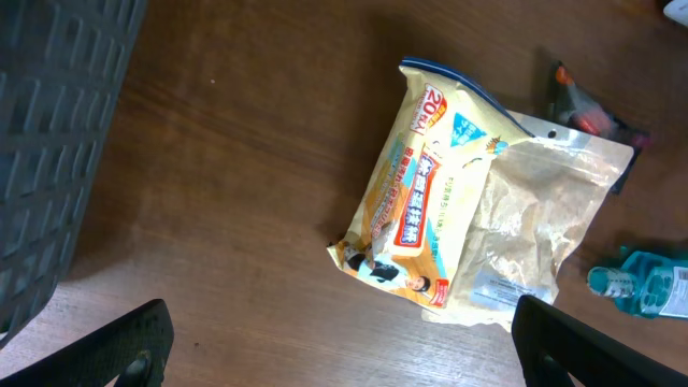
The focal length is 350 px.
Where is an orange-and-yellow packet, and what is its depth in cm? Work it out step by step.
Pixel: (398, 252)
Opposite edges: (374, 286), (474, 82)
Size in the image = √((474 − 374)² + (286 − 82)²) = 227 px
Physical size ≈ 19.4 cm
Distance from the camera = focal length × physical size / size in the image = 350 × 19.4 / 227 = 29.9 cm
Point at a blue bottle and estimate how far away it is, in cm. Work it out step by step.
Pixel: (646, 286)
Opposite edges: (637, 315), (638, 251)
Size in the image = √((638 − 637)² + (315 − 251)²) = 64 px
Physical size ≈ 6.6 cm
Distance from the camera = focal length × physical size / size in the image = 350 × 6.6 / 64 = 36.1 cm
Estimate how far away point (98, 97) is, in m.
0.25
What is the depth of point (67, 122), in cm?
21.8
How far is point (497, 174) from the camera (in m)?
0.34
